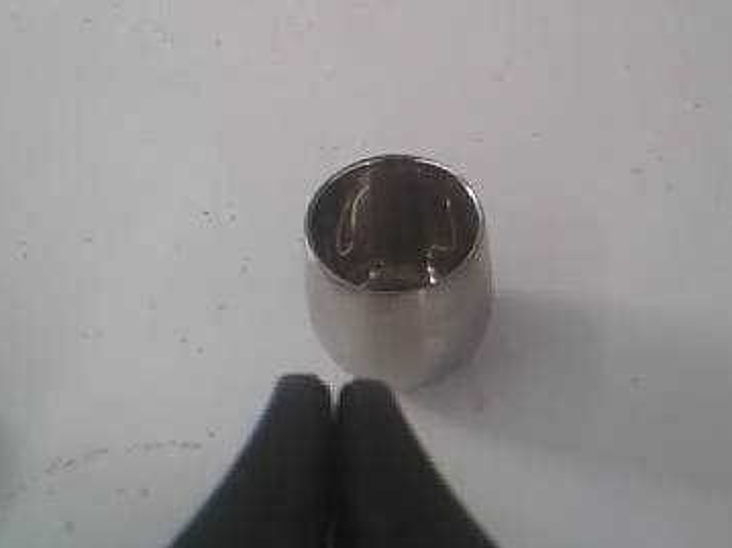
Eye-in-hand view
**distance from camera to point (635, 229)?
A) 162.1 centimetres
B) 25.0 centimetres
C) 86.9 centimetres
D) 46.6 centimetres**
D) 46.6 centimetres

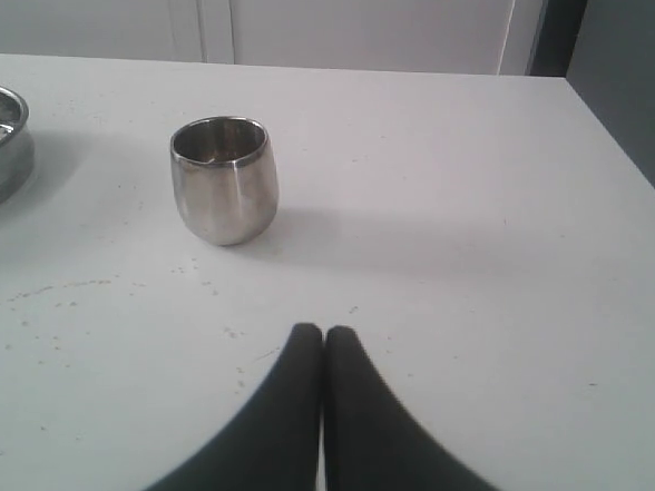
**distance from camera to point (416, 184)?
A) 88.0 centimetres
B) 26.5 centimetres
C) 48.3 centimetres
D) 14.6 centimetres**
C) 48.3 centimetres

